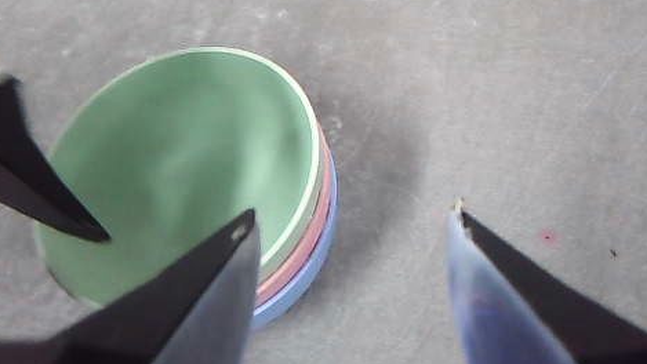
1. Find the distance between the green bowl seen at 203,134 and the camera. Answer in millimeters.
372 mm
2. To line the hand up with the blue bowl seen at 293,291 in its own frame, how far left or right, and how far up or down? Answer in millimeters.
31 mm left, 131 mm down
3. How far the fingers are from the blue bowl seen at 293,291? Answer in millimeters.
198 mm
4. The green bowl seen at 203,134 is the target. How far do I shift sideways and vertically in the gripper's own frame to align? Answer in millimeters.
90 mm left, 79 mm down
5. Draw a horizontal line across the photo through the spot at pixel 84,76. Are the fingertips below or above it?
below
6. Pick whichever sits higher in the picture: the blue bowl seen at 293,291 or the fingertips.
the fingertips
